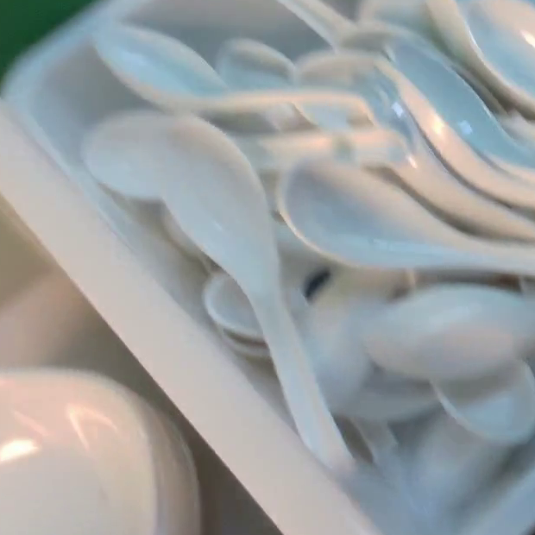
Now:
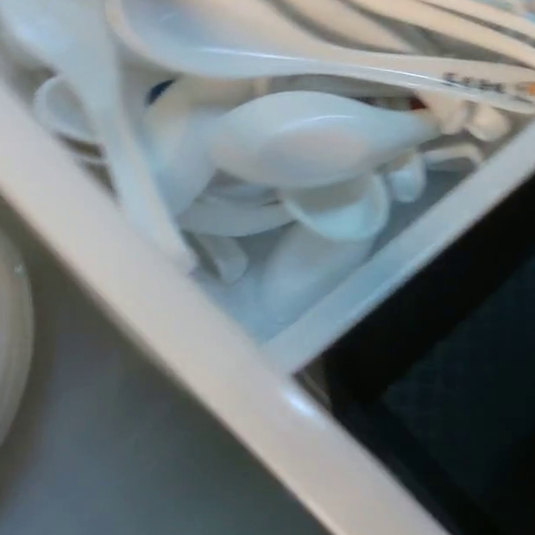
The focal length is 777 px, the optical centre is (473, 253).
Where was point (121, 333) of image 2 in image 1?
hidden
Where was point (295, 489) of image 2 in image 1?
out of view
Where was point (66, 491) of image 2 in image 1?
out of view
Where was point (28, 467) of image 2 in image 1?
out of view
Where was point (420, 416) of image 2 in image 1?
out of view
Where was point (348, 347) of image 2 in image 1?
out of view
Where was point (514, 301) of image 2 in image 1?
out of view
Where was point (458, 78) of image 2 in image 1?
out of view
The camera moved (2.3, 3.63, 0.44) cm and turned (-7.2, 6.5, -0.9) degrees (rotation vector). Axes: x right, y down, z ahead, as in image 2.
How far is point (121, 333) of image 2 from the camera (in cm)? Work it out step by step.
Match in image 1: hidden, so can't triangulate
Estimated depth ≈ 35.5 cm
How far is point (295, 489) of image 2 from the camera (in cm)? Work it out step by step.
Match in image 1: out of view, so can't triangulate
Estimated depth ≈ 21.1 cm
